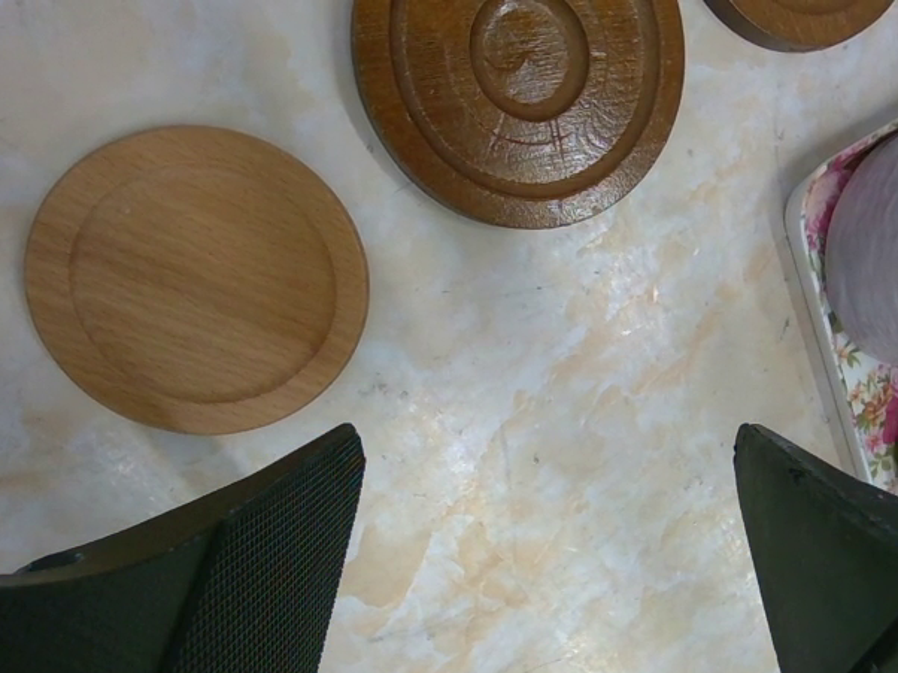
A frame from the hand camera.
- end effector lateral offset to the light coaster seen at (196, 279) (inches): 4.0 to the left
- the dark coaster seen at (516, 97) horizontal side vs hand: left
- forward distance from the jaw tips along the tool axis to the dark coaster seen at (516, 97) (inches): 4.6
